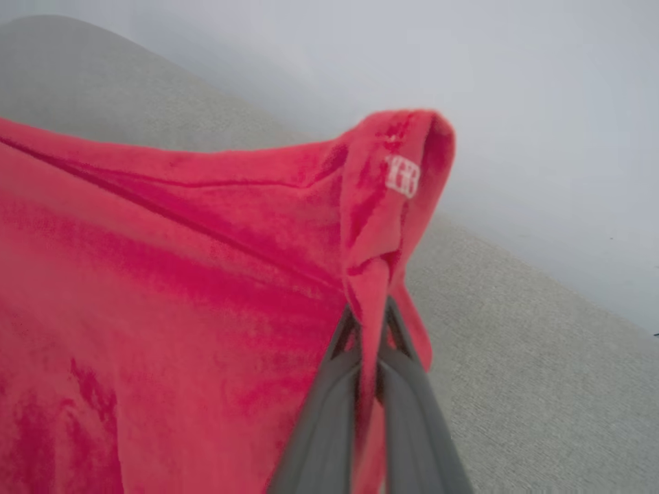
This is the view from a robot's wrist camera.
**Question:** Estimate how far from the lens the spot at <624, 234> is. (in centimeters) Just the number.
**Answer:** 37.3

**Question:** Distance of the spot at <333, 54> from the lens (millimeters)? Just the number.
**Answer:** 407

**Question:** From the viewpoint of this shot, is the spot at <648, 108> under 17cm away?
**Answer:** no

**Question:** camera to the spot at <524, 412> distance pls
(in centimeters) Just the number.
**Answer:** 25.4

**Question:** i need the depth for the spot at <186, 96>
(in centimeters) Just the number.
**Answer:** 41.2

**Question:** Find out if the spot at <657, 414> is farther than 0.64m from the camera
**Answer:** no

